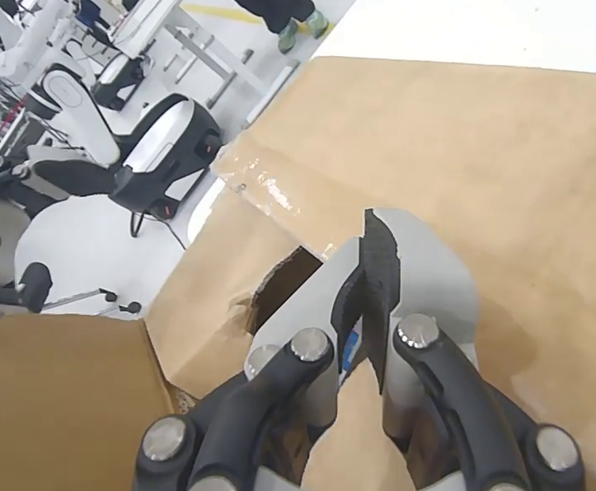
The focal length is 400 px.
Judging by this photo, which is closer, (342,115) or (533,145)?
(533,145)

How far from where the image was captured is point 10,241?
0.307 meters

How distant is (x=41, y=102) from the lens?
2.006 metres

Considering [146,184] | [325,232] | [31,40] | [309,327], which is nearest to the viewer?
[309,327]

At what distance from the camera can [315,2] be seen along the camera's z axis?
2.313m

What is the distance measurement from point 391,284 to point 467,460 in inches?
1.75

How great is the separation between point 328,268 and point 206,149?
7.287 feet

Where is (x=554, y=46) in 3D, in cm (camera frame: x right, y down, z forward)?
(23.7, -18.9, 32.8)

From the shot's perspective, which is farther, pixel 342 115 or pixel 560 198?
pixel 342 115

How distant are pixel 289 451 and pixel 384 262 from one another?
0.048 meters

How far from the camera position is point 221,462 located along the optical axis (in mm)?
65

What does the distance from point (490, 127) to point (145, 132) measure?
235.4 cm

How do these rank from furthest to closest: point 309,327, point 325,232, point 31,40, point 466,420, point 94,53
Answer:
point 94,53, point 31,40, point 325,232, point 309,327, point 466,420

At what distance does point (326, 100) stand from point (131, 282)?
237.2 cm

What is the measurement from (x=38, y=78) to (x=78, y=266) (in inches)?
60.40

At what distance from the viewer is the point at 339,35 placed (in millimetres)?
638

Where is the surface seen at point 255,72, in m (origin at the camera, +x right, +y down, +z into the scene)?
(-0.268, -1.049, 2.444)

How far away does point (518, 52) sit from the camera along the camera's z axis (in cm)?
35.7

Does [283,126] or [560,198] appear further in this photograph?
[283,126]

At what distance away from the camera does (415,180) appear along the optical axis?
0.144 metres

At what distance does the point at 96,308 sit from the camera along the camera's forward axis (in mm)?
2485

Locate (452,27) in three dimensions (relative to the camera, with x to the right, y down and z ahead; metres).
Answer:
(0.181, -0.267, 0.448)

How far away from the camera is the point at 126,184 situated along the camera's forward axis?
2147 millimetres
